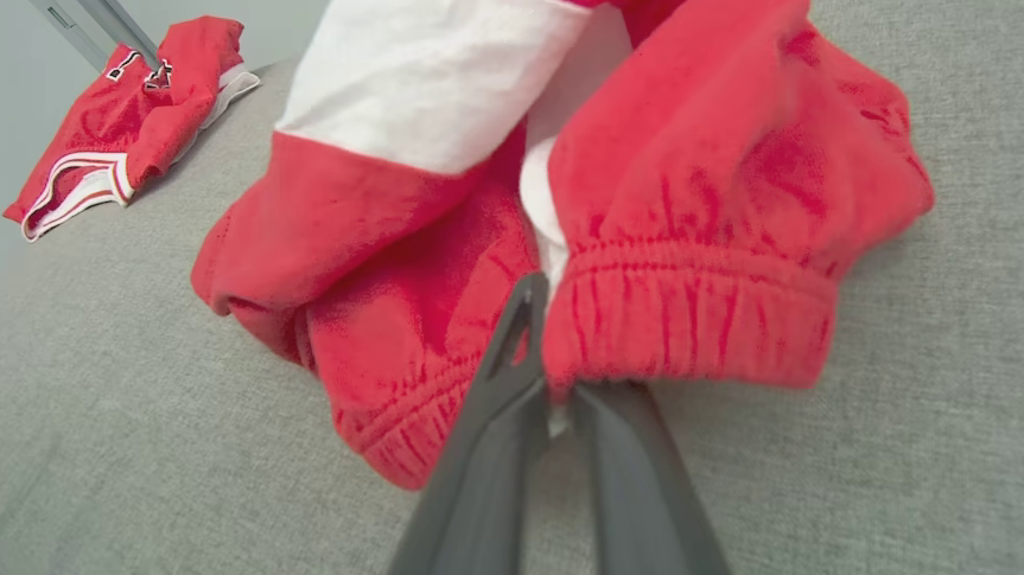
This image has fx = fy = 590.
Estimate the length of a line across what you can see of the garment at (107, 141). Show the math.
Actual size ≈ 23.6 cm
Endpoints: (21, 225), (233, 21)
Size in pixels = √((233 - 21)² + (225 - 21)²) = 294 px
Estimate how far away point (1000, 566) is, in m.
0.100
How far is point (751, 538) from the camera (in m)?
0.118
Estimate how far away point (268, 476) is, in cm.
18.0
